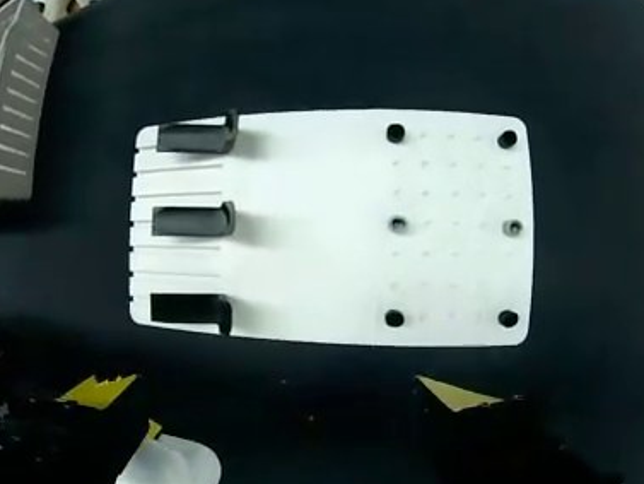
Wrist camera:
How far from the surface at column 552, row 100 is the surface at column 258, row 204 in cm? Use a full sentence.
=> The vector from the surface at column 258, row 204 to the surface at column 552, row 100 has a length of 24.4 cm.
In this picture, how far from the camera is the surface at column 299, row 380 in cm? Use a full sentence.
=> The depth of the surface at column 299, row 380 is 24.6 cm.
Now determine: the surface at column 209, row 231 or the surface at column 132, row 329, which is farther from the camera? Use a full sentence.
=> Of the surface at column 209, row 231 and the surface at column 132, row 329, the more remote from the camera is the surface at column 132, row 329.
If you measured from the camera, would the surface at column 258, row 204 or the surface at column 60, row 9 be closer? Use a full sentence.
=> Of the surface at column 258, row 204 and the surface at column 60, row 9, the one in front from the camera's view is the surface at column 258, row 204.
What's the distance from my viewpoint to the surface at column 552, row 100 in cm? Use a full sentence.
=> Relative to the camera, the surface at column 552, row 100 sits at a depth of 22.6 cm.
